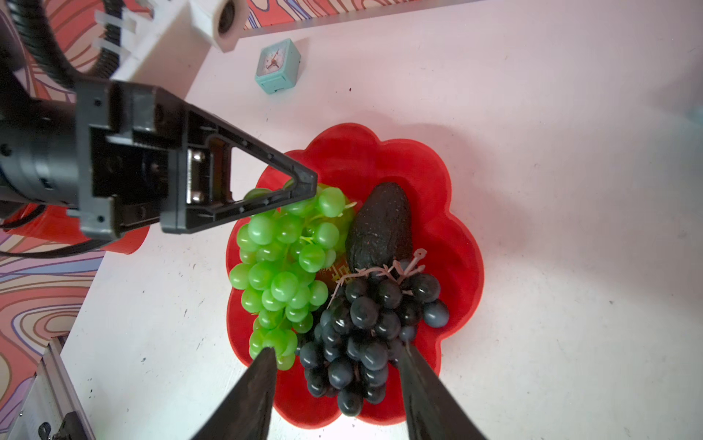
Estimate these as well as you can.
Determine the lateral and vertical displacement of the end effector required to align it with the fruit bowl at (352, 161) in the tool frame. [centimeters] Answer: In the gripper's frame, pointing the fingers straight at the fruit bowl at (352, 161) calls for a shift of 1.1 centimeters to the right and 2.0 centimeters up.
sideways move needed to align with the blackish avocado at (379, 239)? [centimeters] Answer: The side offset from the fingertips to the blackish avocado at (379, 239) works out to 3.1 centimeters to the right.
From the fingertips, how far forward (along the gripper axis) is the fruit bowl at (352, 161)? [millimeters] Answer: Only counting the approach direction, the fruit bowl at (352, 161) is forward of the fingertip plane by 209 millimeters.
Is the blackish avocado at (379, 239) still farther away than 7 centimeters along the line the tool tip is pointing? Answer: yes
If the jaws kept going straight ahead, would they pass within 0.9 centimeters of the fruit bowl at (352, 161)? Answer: no
